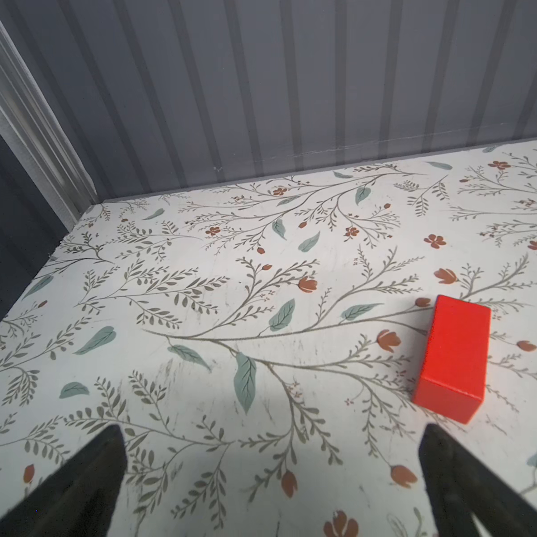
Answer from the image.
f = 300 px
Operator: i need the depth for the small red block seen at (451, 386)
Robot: 5.9 in
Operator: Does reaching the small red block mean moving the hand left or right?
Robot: right
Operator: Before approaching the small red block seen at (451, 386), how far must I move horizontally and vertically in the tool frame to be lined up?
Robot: 3.5 in right and 1.1 in down
